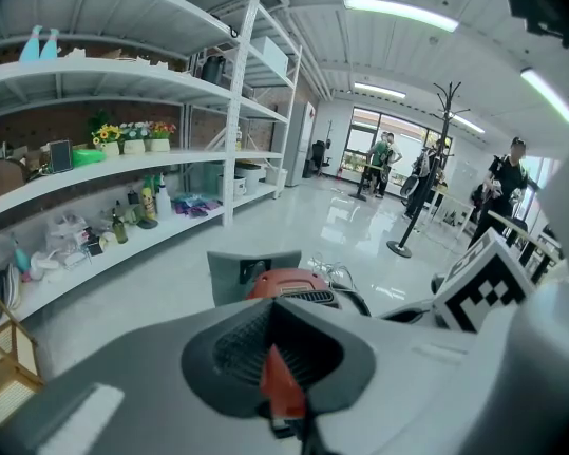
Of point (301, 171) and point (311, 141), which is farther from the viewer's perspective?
point (311, 141)

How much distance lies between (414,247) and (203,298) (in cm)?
211.6

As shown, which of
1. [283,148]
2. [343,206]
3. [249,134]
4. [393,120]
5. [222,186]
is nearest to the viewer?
[222,186]

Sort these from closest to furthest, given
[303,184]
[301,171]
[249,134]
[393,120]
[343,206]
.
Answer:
[249,134]
[343,206]
[301,171]
[303,184]
[393,120]

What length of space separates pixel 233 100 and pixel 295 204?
1.406 meters

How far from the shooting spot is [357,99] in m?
3.988

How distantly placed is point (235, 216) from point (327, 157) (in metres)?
4.440

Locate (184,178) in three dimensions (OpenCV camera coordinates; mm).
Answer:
(-944, -465, 1311)

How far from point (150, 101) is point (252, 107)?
80.3 centimetres

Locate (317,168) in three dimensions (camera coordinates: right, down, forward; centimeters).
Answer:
(104.4, -186.2, 483.8)

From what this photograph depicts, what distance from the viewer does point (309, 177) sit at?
4.309 meters

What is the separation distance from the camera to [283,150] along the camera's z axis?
1.821 metres

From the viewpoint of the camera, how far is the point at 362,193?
3718mm

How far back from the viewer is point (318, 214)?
1898 millimetres

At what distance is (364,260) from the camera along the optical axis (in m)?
1.211

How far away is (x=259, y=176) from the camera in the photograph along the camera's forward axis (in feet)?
4.891

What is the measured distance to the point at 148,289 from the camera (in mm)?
600

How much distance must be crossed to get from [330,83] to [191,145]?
462.5cm

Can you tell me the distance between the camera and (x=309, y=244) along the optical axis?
1.273m

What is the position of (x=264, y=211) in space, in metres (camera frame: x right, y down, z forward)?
(-0.214, -0.169, 1.685)

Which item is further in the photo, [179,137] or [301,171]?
[301,171]

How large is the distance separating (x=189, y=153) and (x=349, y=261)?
1.291 m

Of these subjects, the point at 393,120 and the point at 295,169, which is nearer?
the point at 295,169
